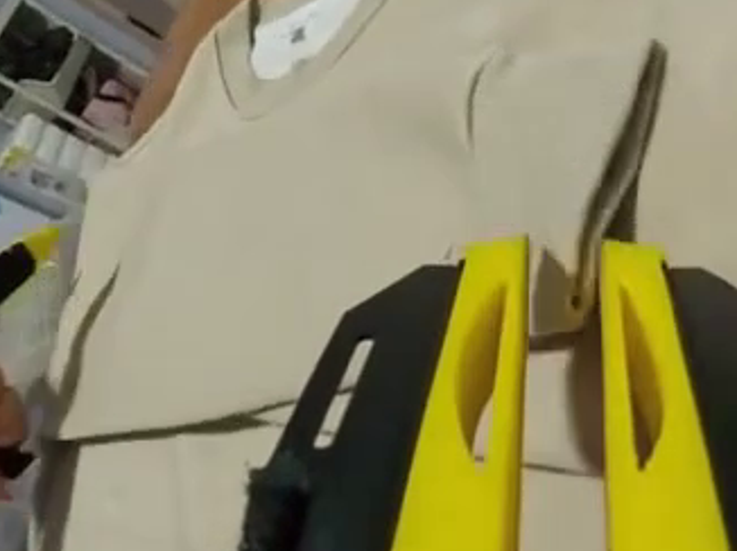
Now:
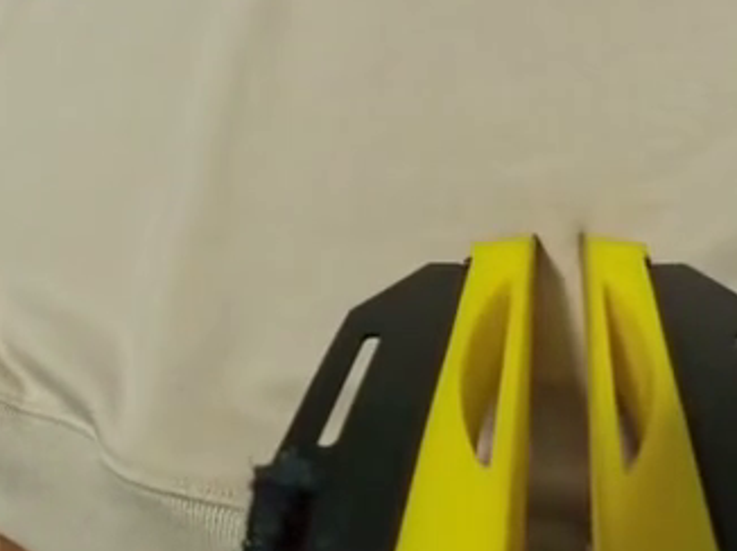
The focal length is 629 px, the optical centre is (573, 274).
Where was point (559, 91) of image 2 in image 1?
out of view
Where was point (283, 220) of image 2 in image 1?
out of view
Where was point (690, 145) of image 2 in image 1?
out of view
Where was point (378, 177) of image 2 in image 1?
out of view
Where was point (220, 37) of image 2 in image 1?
out of view
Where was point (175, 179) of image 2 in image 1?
out of view
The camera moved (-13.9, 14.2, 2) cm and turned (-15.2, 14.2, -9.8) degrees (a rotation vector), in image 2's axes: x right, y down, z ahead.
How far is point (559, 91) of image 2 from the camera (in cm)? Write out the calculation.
Same point in image 1: out of view, so can't triangulate
Estimated depth ≈ 18.2 cm
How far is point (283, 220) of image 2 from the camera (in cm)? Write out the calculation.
Same point in image 1: out of view, so can't triangulate
Estimated depth ≈ 19.7 cm
